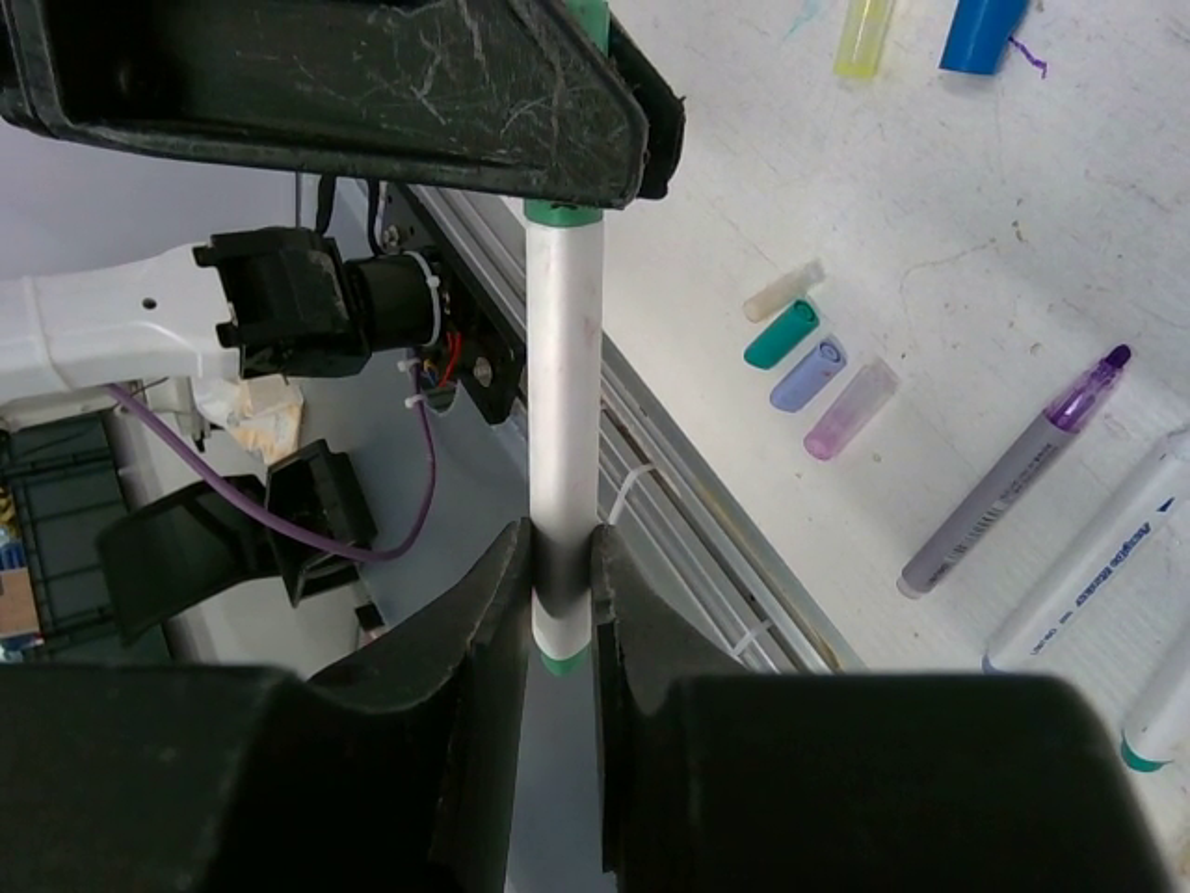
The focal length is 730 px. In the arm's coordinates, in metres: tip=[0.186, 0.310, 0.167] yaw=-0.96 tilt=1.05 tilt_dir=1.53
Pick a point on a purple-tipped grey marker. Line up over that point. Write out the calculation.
Purple-tipped grey marker: at (1047, 438)
Spot straight below the gripper: (956, 422)
Offset right in the picture ≈ 0.031 m
Offset up in the picture ≈ 0.005 m (measured parallel to the ground, though from here the point appears below the landing spot)
Picture right, in the arm's axes = (cos(yaw), sin(yaw)) = (cos(-0.96), sin(-0.96)) = (0.574, -0.819)
Picture up, in the arm's axes = (-sin(yaw), cos(yaw)) = (0.819, 0.574)
Move = offset right × picture right + offset up × picture up = 0.031 × (0.574, -0.819) + 0.005 × (0.819, 0.574) = (0.022, -0.023) m
New position = tip + move = (0.186, 0.310) + (0.022, -0.023) = (0.208, 0.287) m
Length of the move = √(0.022² + (-0.023)²) = 0.032 m
Lined up already (within 0.02 m)? 0.032 ≥ 0.02, so no
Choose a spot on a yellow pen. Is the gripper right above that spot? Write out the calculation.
Yellow pen: at (865, 26)
Spot straight below the gripper: (956, 422)
Offset right in the picture ≈ -0.046 m
Offset up in the picture ≈ 0.120 m
Picture right, in the arm's axes = (cos(yaw), sin(yaw)) = (cos(-0.96), sin(-0.96)) = (0.574, -0.819)
Picture up, in the arm's axes = (-sin(yaw), cos(yaw)) = (0.819, 0.574)
Move = offset right × picture right + offset up × picture up = -0.046 × (0.574, -0.819) + 0.120 × (0.819, 0.574) = (0.072, 0.107) m
New position = tip + move = (0.186, 0.310) + (0.072, 0.107) = (0.258, 0.417) m
Length of the move = √(0.072² + 0.107²) = 0.129 m
Lined up (within 0.02 m)? 0.129 ≥ 0.02, so no
